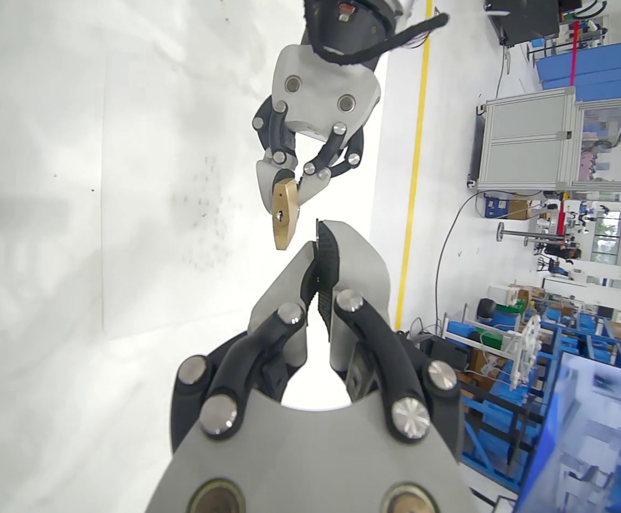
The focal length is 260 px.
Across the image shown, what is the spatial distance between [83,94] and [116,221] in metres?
0.132

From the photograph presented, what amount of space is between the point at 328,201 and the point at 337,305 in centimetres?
40.8

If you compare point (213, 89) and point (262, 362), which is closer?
point (262, 362)

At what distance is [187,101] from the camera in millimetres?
290

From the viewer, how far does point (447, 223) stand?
8.521ft

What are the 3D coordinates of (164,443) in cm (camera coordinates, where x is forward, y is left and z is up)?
(35.6, 20.3, -26.1)

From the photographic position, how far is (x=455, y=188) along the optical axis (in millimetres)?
2608

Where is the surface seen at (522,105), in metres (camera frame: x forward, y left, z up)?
(2.455, -2.175, 1.532)

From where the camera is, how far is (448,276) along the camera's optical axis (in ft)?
9.253

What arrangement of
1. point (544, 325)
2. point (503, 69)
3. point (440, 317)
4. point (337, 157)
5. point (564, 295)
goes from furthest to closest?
point (564, 295) → point (544, 325) → point (503, 69) → point (440, 317) → point (337, 157)

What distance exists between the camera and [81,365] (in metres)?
0.275

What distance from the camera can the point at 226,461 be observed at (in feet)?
0.172

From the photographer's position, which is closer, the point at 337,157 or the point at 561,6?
the point at 337,157

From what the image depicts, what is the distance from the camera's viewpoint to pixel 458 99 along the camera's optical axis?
2345mm

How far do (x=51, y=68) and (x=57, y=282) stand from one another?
0.211 m

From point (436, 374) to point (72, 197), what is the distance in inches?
13.26

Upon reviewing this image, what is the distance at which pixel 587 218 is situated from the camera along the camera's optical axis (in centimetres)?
471.0

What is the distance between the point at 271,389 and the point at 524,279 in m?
7.230

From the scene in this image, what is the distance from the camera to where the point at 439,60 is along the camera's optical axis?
200.0cm

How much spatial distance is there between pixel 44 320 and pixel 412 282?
2.375 metres

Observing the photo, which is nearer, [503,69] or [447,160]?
[447,160]

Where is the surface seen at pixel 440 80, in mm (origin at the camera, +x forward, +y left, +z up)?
(2060, -1108, 1489)

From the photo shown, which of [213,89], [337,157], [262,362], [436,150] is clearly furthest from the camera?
[436,150]
